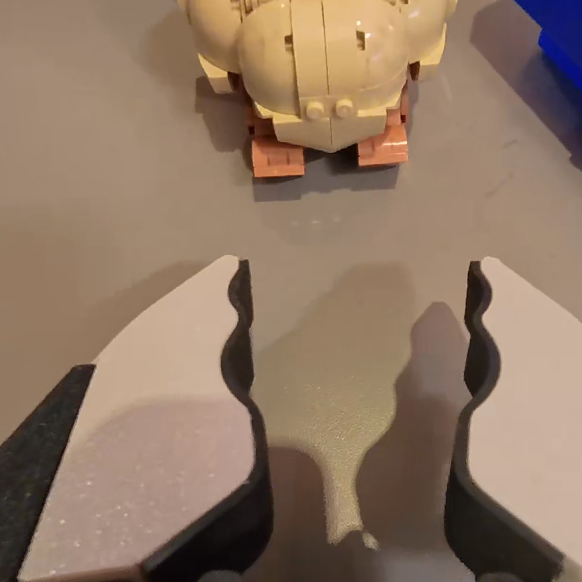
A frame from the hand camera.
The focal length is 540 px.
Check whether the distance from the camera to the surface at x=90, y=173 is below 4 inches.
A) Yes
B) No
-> B
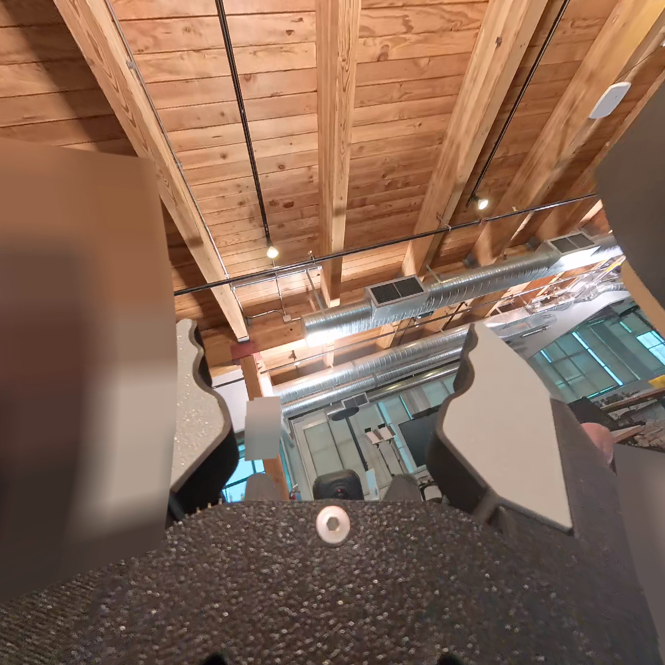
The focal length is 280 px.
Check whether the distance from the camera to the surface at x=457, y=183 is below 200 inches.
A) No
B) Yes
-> B
